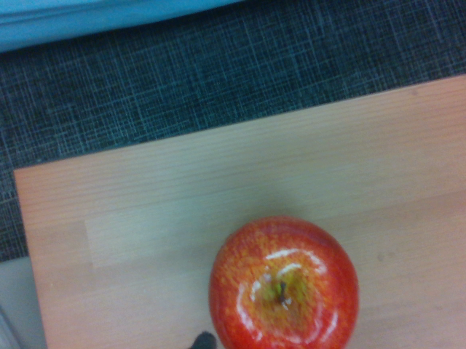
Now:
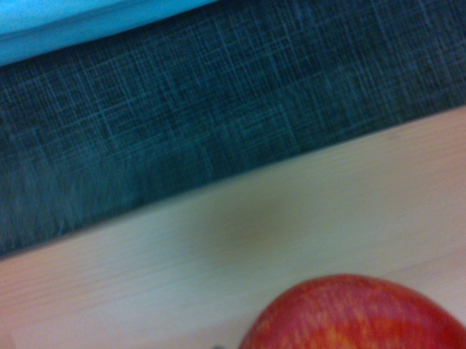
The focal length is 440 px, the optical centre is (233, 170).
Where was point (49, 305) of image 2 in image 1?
[116, 208]
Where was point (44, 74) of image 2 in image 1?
[83, 57]
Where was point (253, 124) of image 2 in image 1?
hidden
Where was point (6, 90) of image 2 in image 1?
[47, 68]
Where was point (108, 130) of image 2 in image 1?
[138, 113]
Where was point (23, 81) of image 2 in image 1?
[65, 61]
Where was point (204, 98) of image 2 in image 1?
[229, 91]
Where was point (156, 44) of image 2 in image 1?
[190, 38]
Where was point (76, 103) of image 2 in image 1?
[111, 86]
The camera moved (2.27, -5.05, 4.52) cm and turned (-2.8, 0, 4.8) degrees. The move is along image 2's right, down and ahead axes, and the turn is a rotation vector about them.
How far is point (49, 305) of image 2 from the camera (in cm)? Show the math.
In image 1: (116, 208)
Lens distortion: small
Corrected for the turn = (116, 208) rotated by (2.8, 0, -4.8) degrees = (119, 196)
Disparity in y = 196 - 305 = -109 px
Pixels from centre = 196 - 170 = 26 px
Depth = (focal length * move down - pixels from centre * move ahead) / disparity = (440 * (-5.05) - 26 * 4.52) / (-109) = (-2222 - 117.52) / (-109) = -2339.52 / (-109) = 21.5 cm
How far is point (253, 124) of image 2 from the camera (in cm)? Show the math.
In image 1: hidden, so can't triangulate
Depth by eye ≈ 61.7 cm
